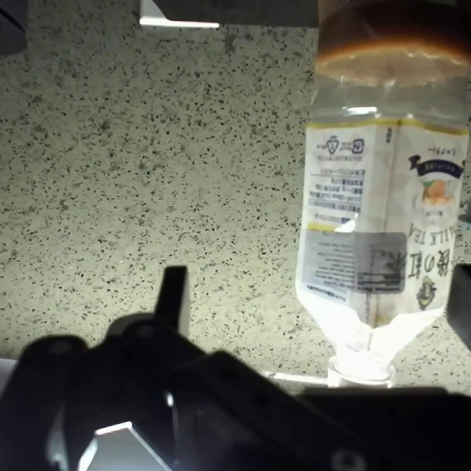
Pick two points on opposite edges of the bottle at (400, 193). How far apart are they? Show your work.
Physical size ~ 7.0 cm
Edges: (304, 187), (459, 198)
Size in pixels = sqrt((459 - 304)**2 + (198 - 187)**2) = 155 px
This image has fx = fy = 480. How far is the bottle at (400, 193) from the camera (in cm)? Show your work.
Distance = focal length * physical size / size in pixels = 480 * 7.0 / 155 = 21.7 cm
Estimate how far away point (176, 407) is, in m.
0.095
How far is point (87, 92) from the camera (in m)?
0.425
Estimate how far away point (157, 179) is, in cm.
43.0
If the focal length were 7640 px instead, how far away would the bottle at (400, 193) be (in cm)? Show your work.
Distance = focal length * physical size / size in pixels = 7640 * 7.0 / 155 = 345.0 cm
